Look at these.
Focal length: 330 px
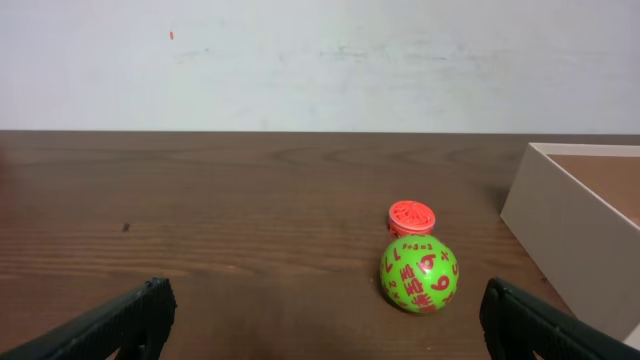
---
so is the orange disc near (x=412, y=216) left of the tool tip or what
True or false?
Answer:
false
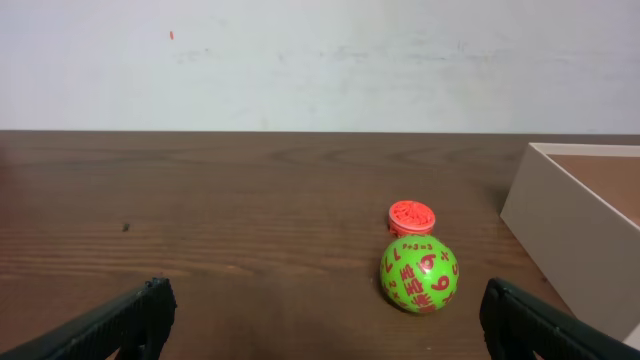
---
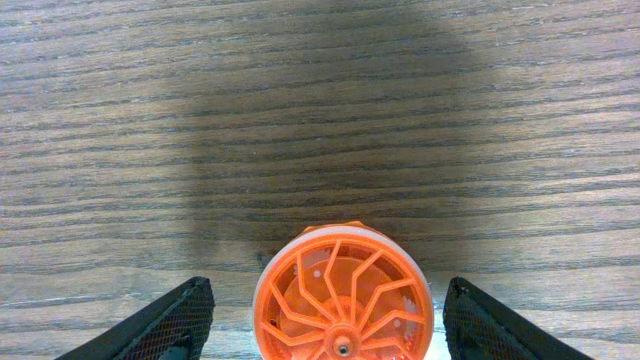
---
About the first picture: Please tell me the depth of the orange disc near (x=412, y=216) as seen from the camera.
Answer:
Approximately 37 centimeters.
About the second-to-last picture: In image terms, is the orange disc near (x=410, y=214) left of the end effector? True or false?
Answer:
false
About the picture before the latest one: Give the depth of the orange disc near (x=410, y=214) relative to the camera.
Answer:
37 centimeters from the camera.
